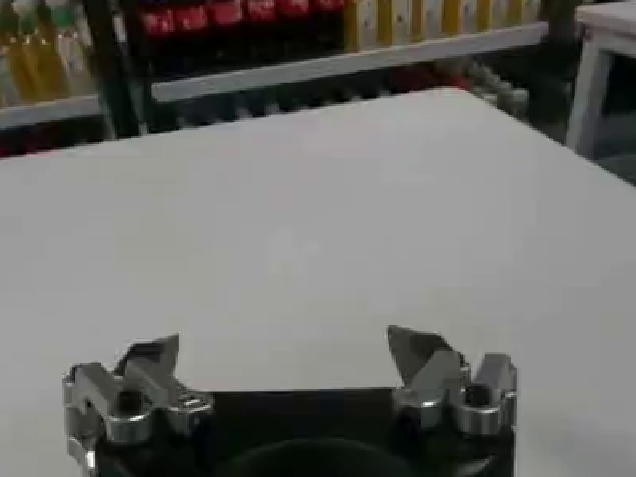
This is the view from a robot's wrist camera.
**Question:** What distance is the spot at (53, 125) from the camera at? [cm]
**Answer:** The spot at (53, 125) sits about 124.5 cm away.

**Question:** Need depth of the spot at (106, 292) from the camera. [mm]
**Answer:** It's roughly 379 mm from the lens.

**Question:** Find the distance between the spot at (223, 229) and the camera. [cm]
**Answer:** I'd estimate 44.5 cm.

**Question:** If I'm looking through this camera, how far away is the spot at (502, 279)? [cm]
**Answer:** I'd estimate 36.8 cm.

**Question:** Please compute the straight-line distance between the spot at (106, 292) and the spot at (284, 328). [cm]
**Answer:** The distance is about 14.2 cm.

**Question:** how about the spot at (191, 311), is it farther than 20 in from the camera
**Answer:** No

